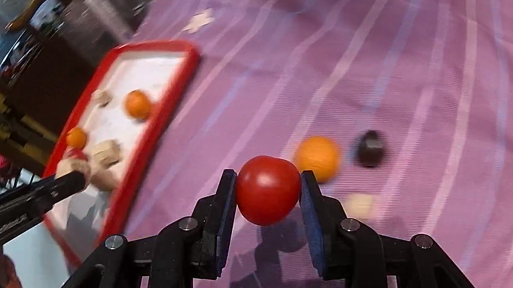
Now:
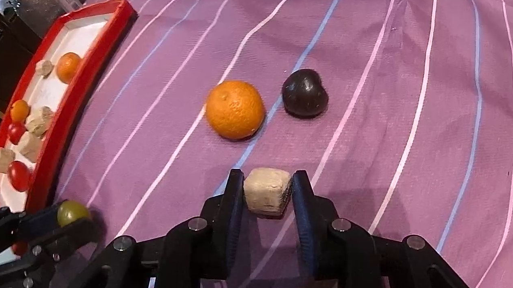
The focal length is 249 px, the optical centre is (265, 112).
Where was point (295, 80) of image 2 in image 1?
[364, 138]
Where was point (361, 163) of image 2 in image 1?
[411, 202]
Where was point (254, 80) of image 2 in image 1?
[327, 135]
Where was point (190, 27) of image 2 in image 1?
[260, 77]
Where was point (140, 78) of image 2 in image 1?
[217, 124]
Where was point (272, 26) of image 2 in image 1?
[337, 83]
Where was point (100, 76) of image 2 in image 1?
[171, 116]
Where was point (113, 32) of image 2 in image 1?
[185, 75]
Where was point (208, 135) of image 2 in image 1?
hidden
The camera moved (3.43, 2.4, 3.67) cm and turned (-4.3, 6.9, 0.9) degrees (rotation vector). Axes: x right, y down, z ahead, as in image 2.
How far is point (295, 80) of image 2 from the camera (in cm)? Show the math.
Match in image 1: (364, 138)
Lens distortion: too large to triangulate
Estimated depth ~ 14.0 cm
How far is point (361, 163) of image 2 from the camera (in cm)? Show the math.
Match in image 1: (411, 202)
Lens distortion: too large to triangulate
Estimated depth ~ 12.8 cm
